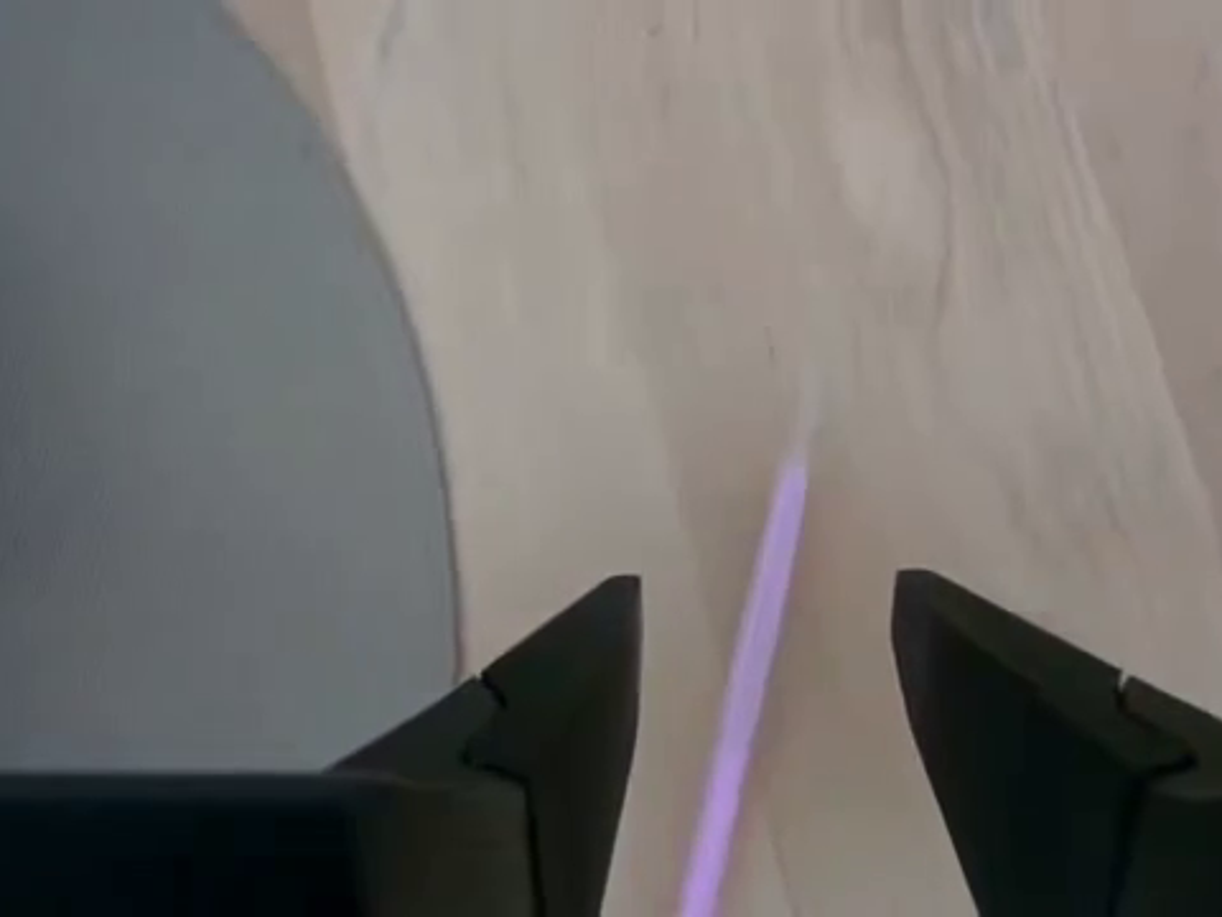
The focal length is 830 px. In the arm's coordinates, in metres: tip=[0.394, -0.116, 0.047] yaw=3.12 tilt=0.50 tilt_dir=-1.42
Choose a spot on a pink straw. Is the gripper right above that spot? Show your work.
Pink straw: at (780, 536)
Spot straight below the gripper: (763, 595)
Offset right in the image ≈ 0.004 m
Offset up in the image ≈ 0.011 m
Image right, in the arm's axes = (cos(yaw), sin(yaw)) = (cos(3.12), sin(3.12)) = (-1.000, 0.022)
Image up, in the arm's axes = (-sin(yaw), cos(yaw)) = (-0.022, -1.000)
Move = offset right × image right + offset up × image up = 0.004 × (-1.000, 0.022) + 0.011 × (-0.022, -1.000) = (-0.004, -0.011) m
Target = tip + move = (0.394, -0.116) + (-0.004, -0.011) = (0.390, -0.127) m
Length of the move = √((-0.004)² + (-0.011)²) = 0.012 m
Lined up (within 0.02 m)? 0.012 < 0.02, so yes
